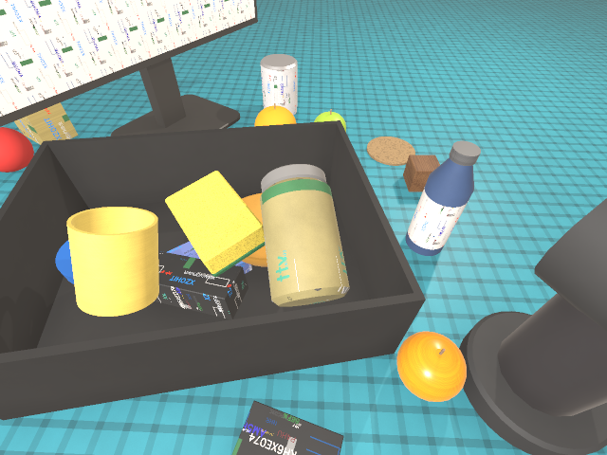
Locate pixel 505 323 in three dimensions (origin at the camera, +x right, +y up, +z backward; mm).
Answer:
(222, -106, -360)

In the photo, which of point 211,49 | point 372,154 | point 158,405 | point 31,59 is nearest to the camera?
point 158,405

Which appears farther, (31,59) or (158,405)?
(31,59)

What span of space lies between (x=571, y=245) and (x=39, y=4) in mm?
613

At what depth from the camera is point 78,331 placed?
376mm

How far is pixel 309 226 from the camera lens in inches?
11.79

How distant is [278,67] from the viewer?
628mm

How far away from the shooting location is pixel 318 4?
132.2 centimetres

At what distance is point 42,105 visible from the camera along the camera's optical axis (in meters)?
0.455

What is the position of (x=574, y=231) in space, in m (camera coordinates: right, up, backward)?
(0.173, -0.003, -0.209)

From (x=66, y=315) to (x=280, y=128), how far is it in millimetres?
357

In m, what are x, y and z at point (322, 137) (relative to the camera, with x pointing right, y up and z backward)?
(0.029, 0.134, -0.487)

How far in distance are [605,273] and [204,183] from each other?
0.358 m

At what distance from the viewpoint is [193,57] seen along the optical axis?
927mm

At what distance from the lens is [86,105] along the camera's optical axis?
73.0 cm

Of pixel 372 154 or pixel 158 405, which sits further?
pixel 372 154

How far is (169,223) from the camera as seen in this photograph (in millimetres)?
492

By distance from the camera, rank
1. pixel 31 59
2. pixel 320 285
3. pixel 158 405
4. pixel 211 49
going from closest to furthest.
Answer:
pixel 320 285 → pixel 158 405 → pixel 31 59 → pixel 211 49

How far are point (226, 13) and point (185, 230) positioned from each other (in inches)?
21.00

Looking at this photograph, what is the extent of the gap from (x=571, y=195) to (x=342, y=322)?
0.525 m

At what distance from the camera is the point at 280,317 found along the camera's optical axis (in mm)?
267

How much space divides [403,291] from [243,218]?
0.575 ft
